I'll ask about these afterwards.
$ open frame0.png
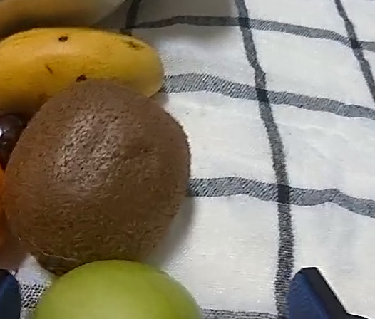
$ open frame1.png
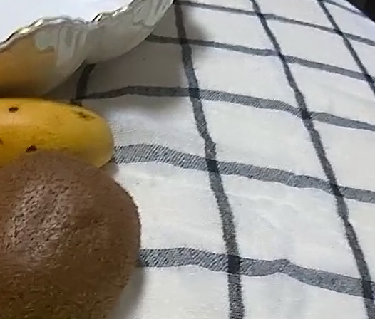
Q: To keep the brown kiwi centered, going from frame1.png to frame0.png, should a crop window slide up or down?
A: Up
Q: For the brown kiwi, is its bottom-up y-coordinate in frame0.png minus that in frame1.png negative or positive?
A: Positive
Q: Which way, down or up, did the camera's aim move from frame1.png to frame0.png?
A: Down
